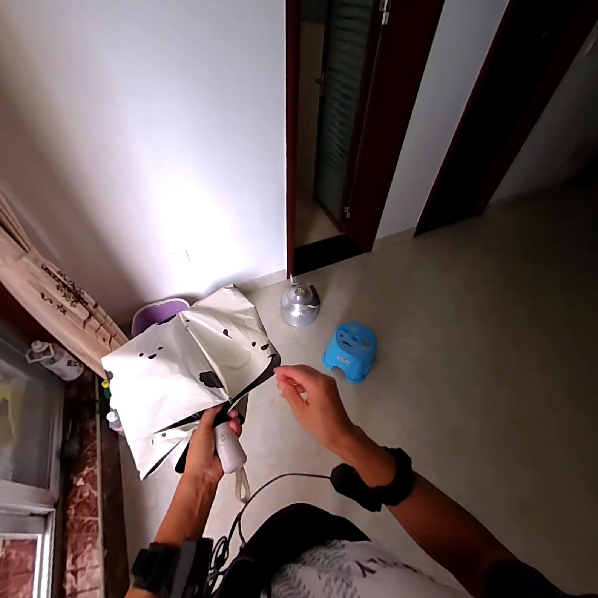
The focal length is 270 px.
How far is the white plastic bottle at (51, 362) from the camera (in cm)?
109.9
